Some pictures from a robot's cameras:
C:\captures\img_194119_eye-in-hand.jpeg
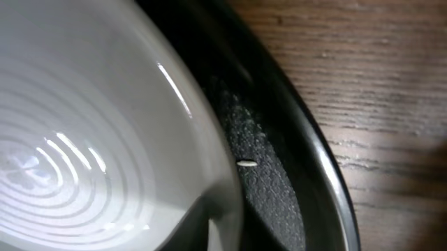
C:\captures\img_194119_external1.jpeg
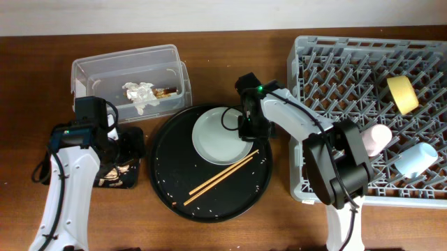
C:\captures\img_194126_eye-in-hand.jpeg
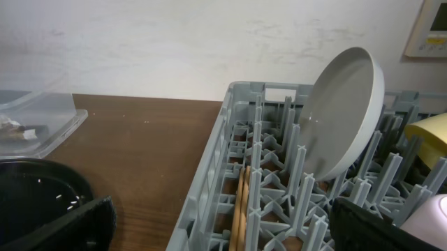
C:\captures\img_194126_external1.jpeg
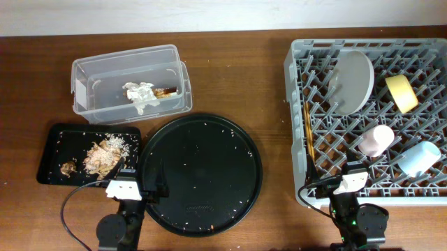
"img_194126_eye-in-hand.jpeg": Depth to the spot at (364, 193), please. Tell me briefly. About 23.7 cm.
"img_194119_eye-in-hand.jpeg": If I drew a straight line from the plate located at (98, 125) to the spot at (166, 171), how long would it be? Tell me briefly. My estimate is 3.3 cm.
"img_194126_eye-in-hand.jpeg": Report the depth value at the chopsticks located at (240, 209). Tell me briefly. Somewhere near 29.0 cm.
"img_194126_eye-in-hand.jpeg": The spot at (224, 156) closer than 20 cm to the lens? nope
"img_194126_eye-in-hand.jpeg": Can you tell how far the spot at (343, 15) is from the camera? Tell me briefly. I'd estimate 51.6 cm.
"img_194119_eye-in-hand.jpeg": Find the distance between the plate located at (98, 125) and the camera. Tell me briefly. Looks like 9.0 cm.
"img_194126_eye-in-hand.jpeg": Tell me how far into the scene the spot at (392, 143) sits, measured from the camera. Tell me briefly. Roughly 41.2 cm from the viewpoint.
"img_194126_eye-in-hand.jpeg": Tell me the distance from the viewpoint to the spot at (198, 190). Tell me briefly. About 21.1 cm from the camera.
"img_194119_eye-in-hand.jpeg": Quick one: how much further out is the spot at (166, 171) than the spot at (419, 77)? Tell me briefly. The spot at (166, 171) sits 2.2 cm further back.
